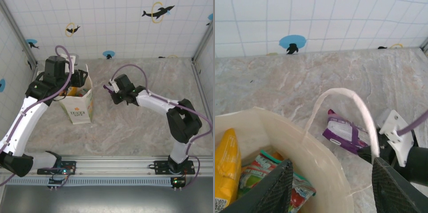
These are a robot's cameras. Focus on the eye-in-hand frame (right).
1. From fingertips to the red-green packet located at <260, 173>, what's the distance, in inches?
approx. 9.1 in
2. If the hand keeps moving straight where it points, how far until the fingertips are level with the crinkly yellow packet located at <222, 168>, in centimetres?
approx. 7.0 cm
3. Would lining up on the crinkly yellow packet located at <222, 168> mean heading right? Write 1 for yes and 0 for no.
0
